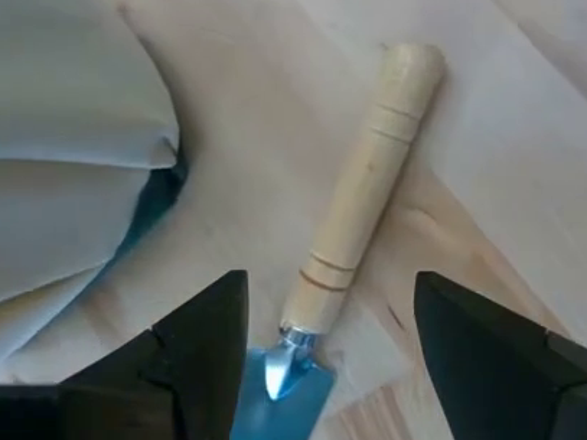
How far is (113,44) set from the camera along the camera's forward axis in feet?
0.459

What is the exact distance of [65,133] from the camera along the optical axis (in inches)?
4.76

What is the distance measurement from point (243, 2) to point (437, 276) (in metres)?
0.118

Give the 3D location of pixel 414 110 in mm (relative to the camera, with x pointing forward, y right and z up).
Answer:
(135, 35, 32)

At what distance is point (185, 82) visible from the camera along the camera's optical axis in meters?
0.175

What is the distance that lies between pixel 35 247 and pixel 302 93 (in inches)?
3.70

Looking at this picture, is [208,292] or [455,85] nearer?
[208,292]

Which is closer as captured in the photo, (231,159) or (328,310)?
(328,310)

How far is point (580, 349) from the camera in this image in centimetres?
6.9

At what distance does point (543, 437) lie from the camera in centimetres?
6.3

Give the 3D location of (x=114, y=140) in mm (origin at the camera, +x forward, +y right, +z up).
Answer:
(136, -53, 23)

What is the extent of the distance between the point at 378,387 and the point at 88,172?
11.3 centimetres

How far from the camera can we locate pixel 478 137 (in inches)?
5.34

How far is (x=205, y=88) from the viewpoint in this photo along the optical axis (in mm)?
172

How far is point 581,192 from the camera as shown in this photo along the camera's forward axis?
0.415 feet

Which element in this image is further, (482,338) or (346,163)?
(346,163)

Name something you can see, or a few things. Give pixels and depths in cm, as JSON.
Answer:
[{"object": "blade", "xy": [284, 384], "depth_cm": 15.5}, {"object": "wooden-handled trowel", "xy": [362, 191], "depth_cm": 13.8}]

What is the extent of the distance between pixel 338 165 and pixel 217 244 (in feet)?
0.181
